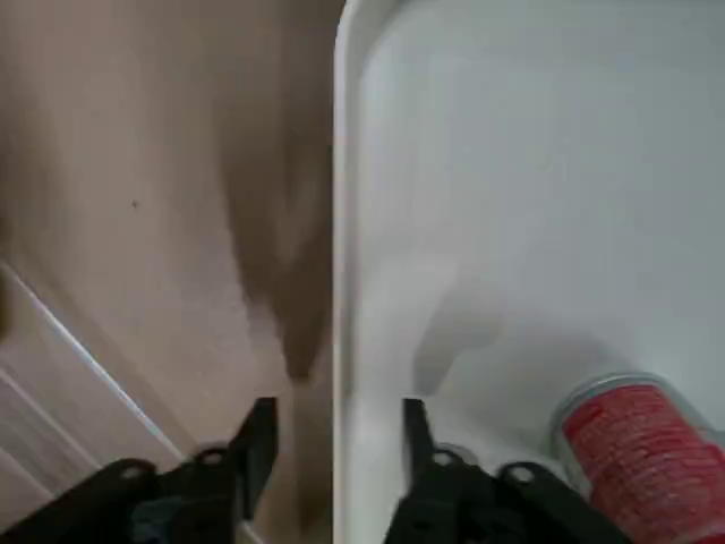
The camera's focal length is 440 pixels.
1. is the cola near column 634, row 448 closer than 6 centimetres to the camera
nope
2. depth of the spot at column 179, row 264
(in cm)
16 centimetres
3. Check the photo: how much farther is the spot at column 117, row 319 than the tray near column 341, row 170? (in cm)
3 centimetres
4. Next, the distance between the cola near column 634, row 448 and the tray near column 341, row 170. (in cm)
13 centimetres
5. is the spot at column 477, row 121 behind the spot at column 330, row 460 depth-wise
nope
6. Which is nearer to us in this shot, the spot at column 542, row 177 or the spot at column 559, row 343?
the spot at column 542, row 177
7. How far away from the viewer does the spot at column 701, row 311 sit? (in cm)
15 centimetres
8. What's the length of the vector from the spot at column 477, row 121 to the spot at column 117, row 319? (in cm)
15 centimetres
